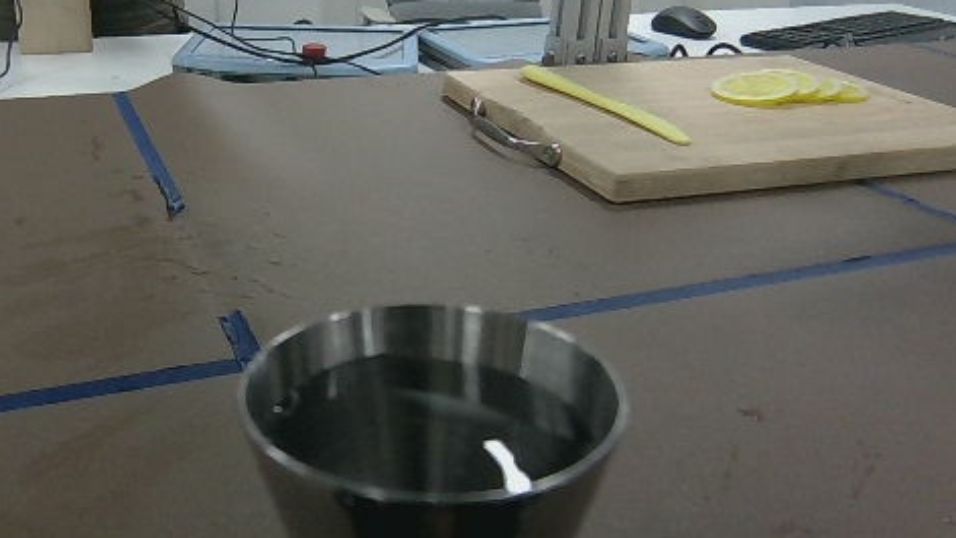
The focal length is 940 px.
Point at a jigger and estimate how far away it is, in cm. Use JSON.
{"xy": [435, 443], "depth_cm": 18.6}
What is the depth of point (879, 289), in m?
0.435
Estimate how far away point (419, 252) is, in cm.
45.8
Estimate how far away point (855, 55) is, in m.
0.898
